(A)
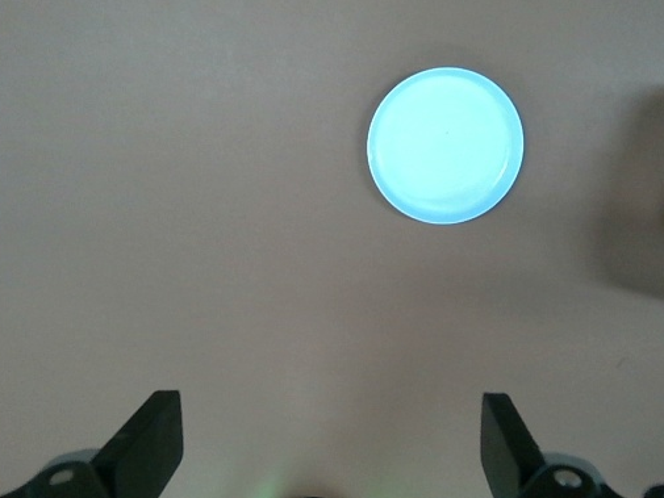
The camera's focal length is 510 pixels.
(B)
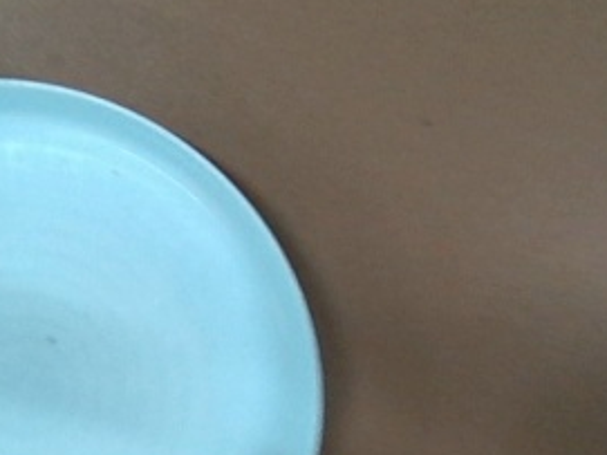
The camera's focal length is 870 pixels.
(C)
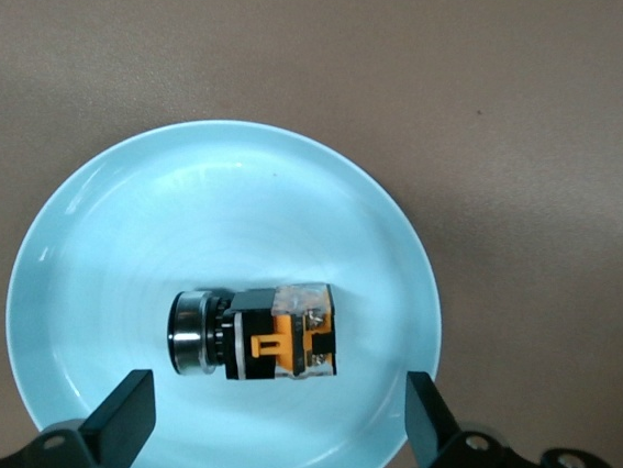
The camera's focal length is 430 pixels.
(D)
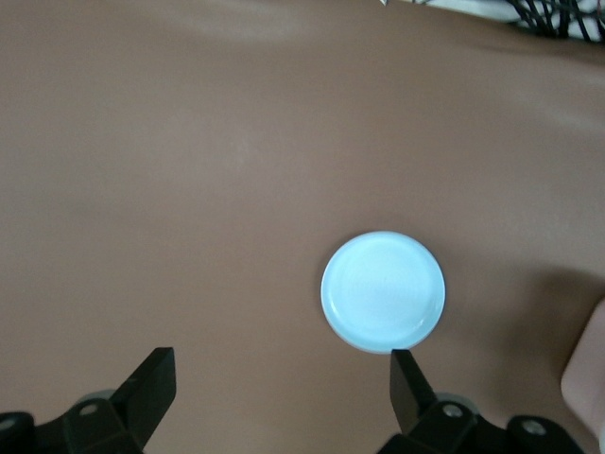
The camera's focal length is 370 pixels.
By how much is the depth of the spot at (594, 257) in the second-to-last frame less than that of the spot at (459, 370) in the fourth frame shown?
36.8 cm.
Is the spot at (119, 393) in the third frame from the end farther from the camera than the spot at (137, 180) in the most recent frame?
No.
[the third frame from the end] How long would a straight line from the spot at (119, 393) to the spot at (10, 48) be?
Approx. 10.8 cm.
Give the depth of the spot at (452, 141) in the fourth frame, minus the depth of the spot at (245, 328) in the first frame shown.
-15.4 cm.
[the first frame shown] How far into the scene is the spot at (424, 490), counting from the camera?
Approx. 73.3 cm.
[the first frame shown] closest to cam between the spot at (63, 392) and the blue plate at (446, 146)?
The blue plate at (446, 146).
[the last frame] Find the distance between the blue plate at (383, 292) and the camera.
Approx. 57.1 cm.
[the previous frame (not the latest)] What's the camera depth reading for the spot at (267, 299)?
Approx. 17.5 cm.
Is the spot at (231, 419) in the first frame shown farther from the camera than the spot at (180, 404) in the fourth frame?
Yes.
